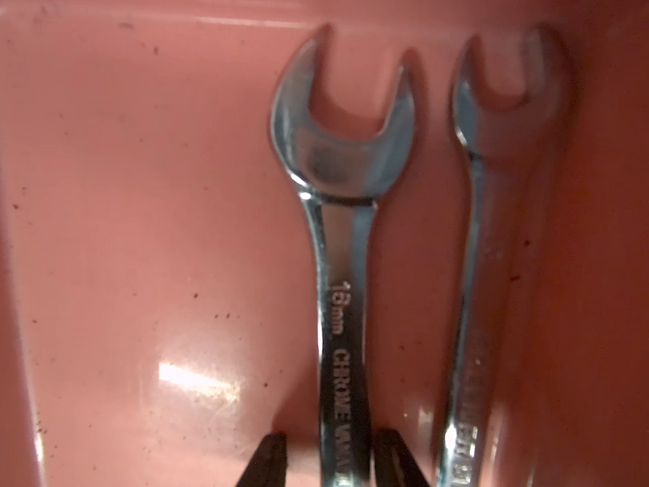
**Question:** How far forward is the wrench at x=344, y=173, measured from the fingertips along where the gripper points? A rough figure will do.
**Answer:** Around 22 mm.

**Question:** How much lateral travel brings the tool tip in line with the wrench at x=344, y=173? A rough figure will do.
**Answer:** 4 mm right.

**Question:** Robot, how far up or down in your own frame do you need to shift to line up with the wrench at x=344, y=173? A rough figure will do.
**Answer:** 68 mm up.

